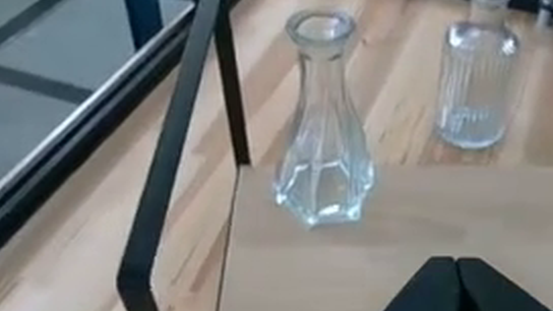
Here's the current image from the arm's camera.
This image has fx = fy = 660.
Out of point (51, 78) and point (399, 21), which is closer in?
Point (399, 21).
farther from camera: point (265, 271) than point (29, 9)? Reply YES or NO.
NO.
So how far away from us is point (466, 173) in this picture? In mm, please.
442 millimetres.
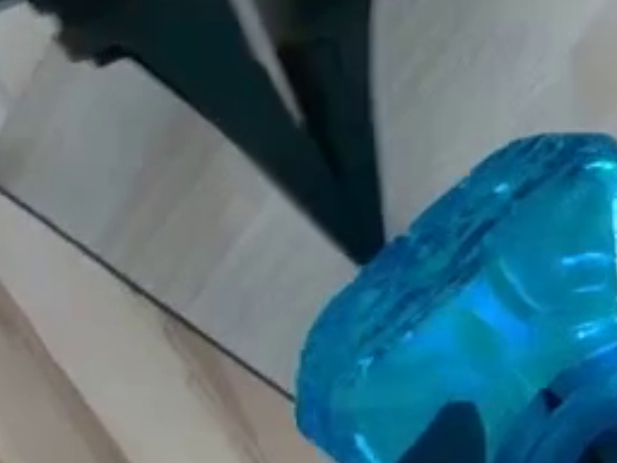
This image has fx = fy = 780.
Out of point (413, 143) and point (398, 403), which is closer in?
Point (398, 403).
farther from camera: point (579, 346) than point (237, 247)? Reply YES or NO.
NO.
So how far away from us is point (66, 437) in this picture? In mm, please.
308 millimetres.
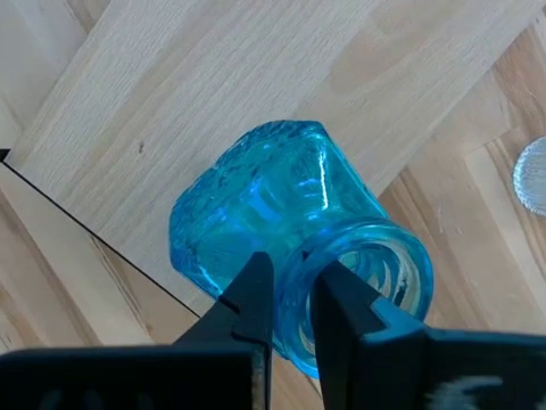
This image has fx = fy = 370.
farther from camera: point (158, 211) than point (112, 334)? Reply YES or NO.
NO.
So how far away from us is point (263, 247) in this picture? In mm, please.
109 millimetres.
